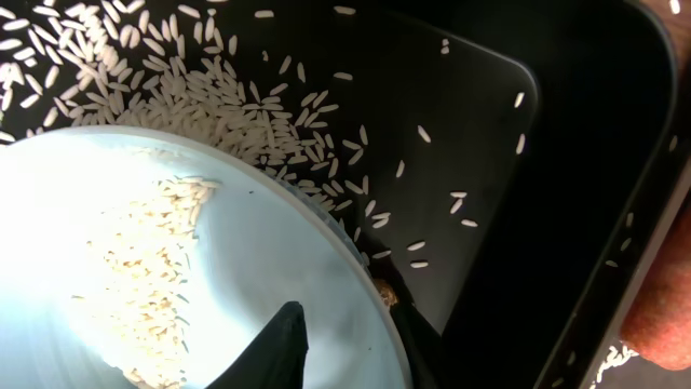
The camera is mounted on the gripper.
The up/down move of the end effector in its own frame that lines it up with the light blue cup seen at [276, 257] is 0.4 cm up.
Along the camera's viewing axis, the light blue cup seen at [276, 257] is 11.3 cm out.
Aligning the TCP with the light blue cup seen at [276, 257] requires a shift to the left.
